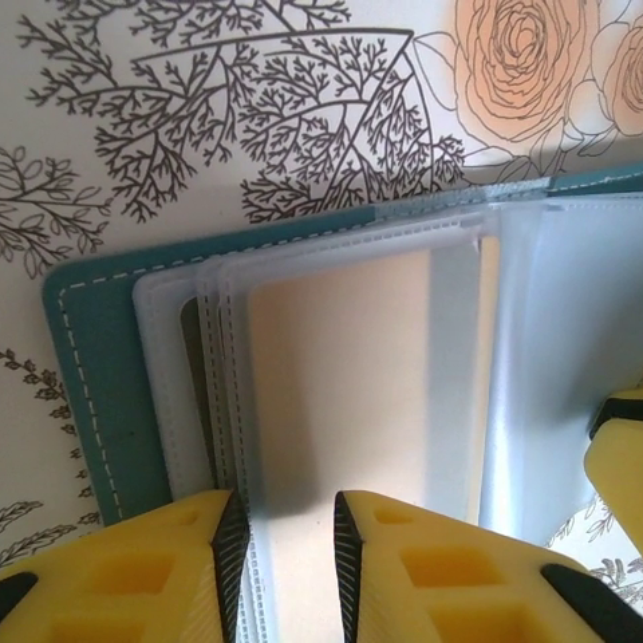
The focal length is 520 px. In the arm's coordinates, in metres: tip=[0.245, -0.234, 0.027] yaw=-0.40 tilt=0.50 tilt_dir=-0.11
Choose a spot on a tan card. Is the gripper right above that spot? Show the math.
Tan card: at (342, 362)
Going straight down, the gripper lands at: (273, 494)
Offset right in the picture ≈ 0.015 m
Offset up in the picture ≈ 0.025 m
Picture right, in the arm's axes = (cos(yaw), sin(yaw)) = (cos(-0.40), sin(-0.40)) = (0.921, -0.389)
Picture up, in the arm's axes = (-sin(yaw), cos(yaw)) = (0.389, 0.921)
Move = offset right × picture right + offset up × picture up = 0.015 × (0.921, -0.389) + 0.025 × (0.389, 0.921) = (0.024, 0.017) m
Target = tip + move = (0.245, -0.234) + (0.024, 0.017) = (0.269, -0.217) m
Length of the move = √(0.024² + 0.017²) = 0.029 m
Lined up (within 0.02 m)? 0.029 ≥ 0.02, so no
